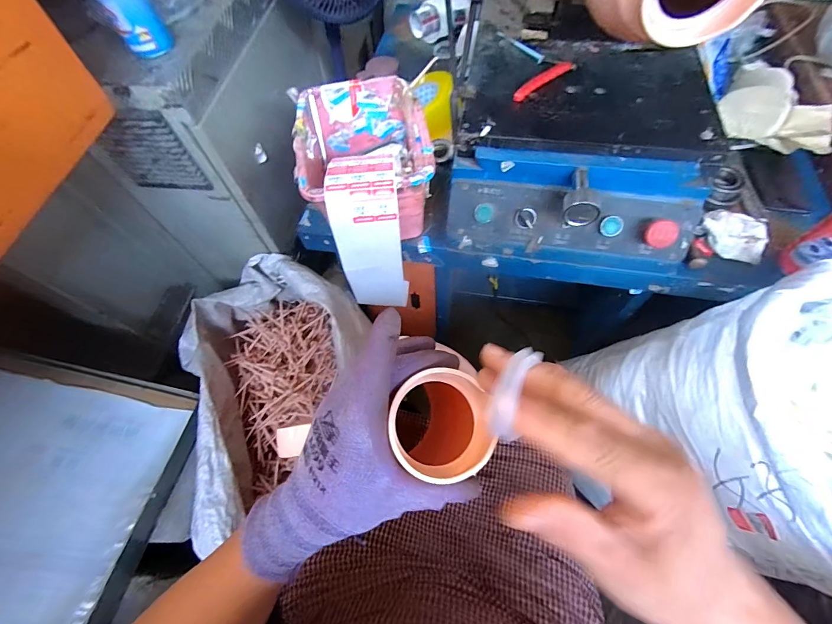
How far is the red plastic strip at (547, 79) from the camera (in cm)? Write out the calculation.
Edges: (512, 100), (571, 63)
Physical size ≈ 9.4 cm
Size in pixels = √((571 − 512)² + (100 − 63)²) = 70 px
Focal length ≈ 360 px
Distance = focal length × physical size / size in pixels = 360 × 9.4 / 70 = 48.3 cm
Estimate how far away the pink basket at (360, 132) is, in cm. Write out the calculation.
Edges: (399, 77), (400, 238)
Physical size ≈ 23.8 cm
Size in pixels = √((400 − 399)² + (238 − 77)²) = 161 px
Distance = focal length × physical size / size in pixels = 360 × 23.8 / 161 = 53.2 cm
